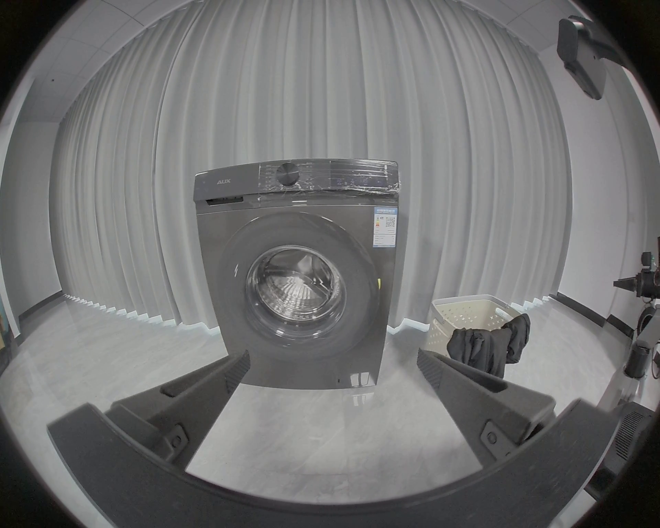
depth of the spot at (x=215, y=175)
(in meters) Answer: 0.427
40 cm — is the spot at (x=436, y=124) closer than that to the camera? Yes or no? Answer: No.
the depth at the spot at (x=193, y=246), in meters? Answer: 0.867
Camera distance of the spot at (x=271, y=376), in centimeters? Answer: 63.1
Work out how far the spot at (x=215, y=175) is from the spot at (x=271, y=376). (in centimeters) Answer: 74.3
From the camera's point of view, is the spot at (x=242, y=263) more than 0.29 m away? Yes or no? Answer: Yes.
